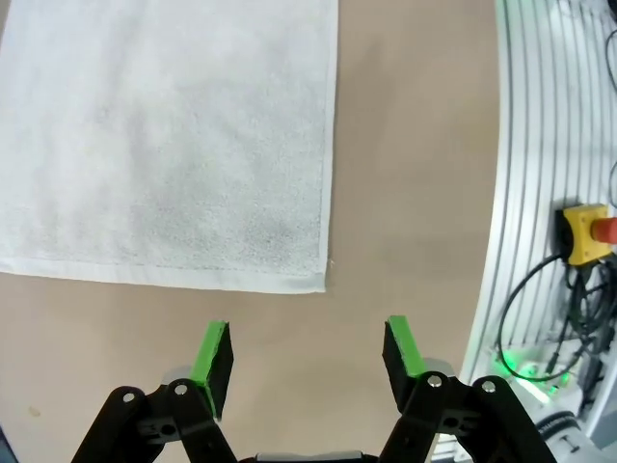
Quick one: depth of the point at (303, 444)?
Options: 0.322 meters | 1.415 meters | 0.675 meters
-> 0.322 meters
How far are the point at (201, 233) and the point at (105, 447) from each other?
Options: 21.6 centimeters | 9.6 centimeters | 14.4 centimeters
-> 21.6 centimeters
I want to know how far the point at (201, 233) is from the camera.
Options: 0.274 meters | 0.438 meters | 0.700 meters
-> 0.274 meters
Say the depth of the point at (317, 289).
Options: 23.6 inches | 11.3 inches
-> 11.3 inches
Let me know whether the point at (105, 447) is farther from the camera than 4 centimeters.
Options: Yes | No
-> Yes
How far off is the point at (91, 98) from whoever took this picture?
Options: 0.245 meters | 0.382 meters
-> 0.245 meters
